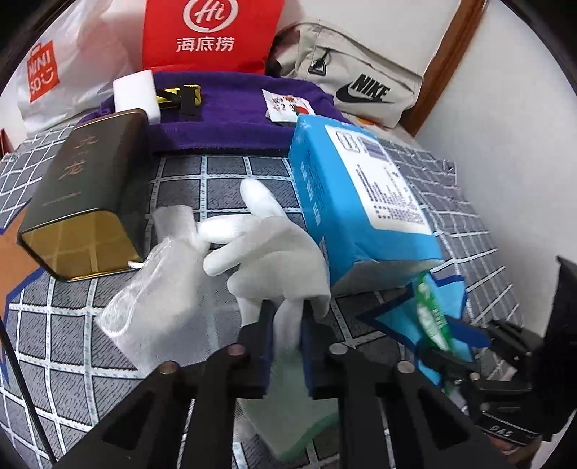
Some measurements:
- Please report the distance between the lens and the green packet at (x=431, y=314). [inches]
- 4.9 inches
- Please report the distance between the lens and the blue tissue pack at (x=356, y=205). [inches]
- 5.0 inches
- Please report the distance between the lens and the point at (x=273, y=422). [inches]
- 3.3 inches
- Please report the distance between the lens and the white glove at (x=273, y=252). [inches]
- 4.2 inches
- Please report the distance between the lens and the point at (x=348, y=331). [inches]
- 5.6 inches
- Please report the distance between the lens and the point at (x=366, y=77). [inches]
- 12.2 inches
